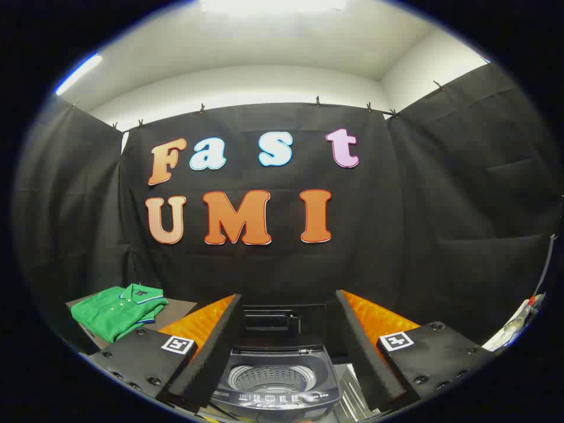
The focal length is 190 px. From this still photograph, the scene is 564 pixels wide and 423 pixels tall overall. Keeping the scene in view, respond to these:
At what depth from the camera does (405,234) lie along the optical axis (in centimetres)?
96.0

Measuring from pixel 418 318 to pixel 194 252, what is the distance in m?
1.434

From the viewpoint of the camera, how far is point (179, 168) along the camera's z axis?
101.1 cm

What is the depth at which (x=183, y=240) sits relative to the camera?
0.973 m

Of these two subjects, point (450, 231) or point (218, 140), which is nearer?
point (450, 231)

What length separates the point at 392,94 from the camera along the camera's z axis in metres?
1.199

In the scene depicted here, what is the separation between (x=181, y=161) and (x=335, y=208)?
3.218 feet

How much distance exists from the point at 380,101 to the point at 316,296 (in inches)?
73.38

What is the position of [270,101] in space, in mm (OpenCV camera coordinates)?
(-92, -915, 1146)

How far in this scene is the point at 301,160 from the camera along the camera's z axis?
1.030 m

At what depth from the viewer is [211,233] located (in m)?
0.975

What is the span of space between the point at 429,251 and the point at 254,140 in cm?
126.2

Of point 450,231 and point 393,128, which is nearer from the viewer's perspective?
point 450,231

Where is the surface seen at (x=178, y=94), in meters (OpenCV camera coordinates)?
(-0.876, -1.120, 1.089)

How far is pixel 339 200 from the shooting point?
1008 millimetres

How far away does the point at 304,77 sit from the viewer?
1217 mm
